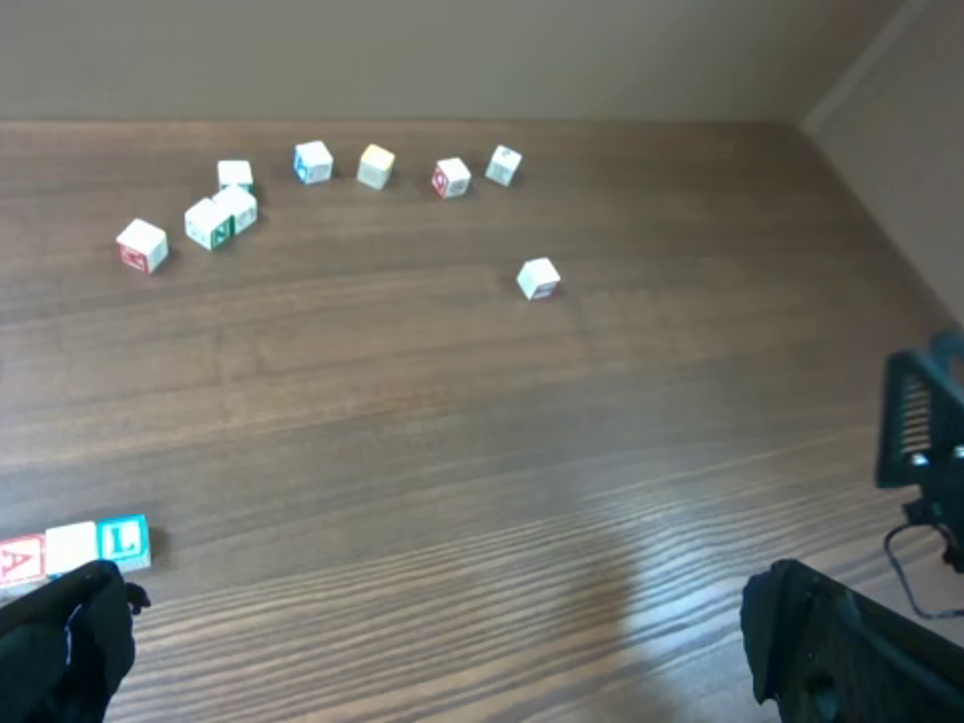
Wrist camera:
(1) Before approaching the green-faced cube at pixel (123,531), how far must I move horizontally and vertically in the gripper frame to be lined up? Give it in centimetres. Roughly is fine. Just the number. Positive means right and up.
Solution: -22, -23
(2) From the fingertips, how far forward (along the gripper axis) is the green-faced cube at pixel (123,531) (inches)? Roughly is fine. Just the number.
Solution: 11
